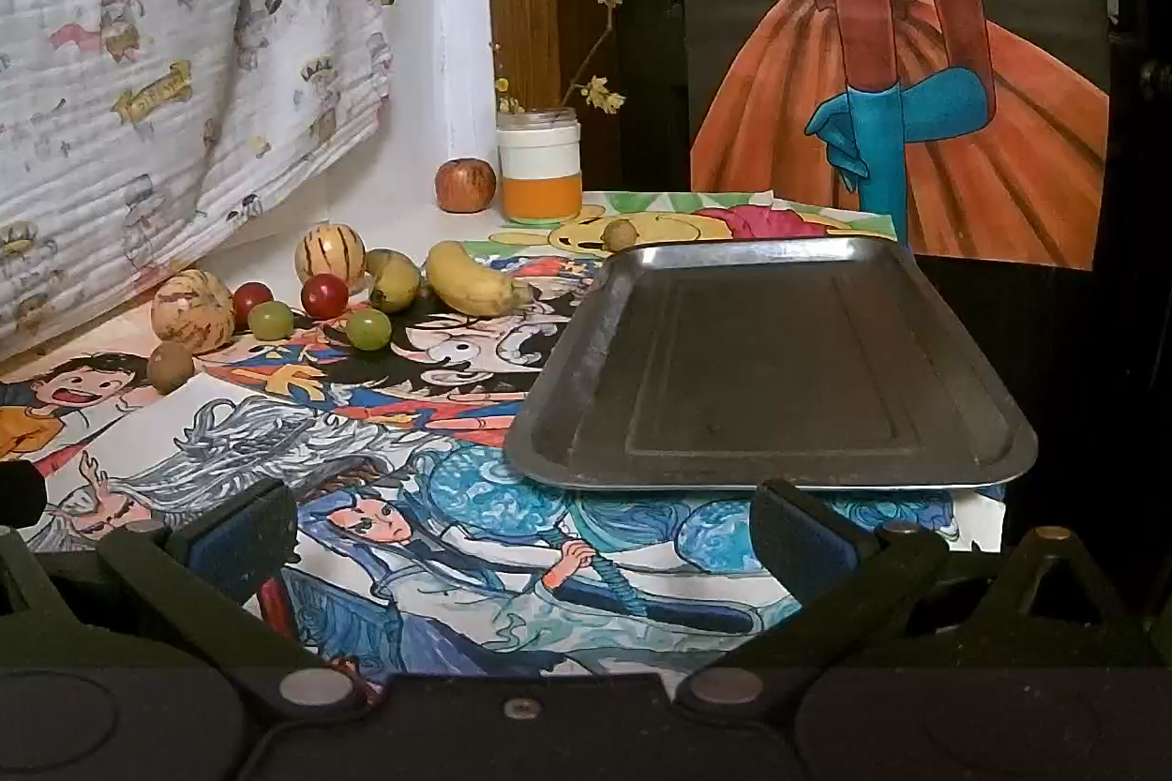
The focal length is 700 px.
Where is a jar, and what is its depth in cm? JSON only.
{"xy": [540, 165], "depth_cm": 66.7}
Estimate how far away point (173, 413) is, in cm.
30.5
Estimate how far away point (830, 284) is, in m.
0.42
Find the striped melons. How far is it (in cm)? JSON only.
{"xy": [191, 309], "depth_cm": 37.9}
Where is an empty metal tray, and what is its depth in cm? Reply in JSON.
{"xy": [773, 364], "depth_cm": 33.2}
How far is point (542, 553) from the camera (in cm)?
22.0
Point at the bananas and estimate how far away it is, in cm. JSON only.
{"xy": [468, 279], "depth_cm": 43.2}
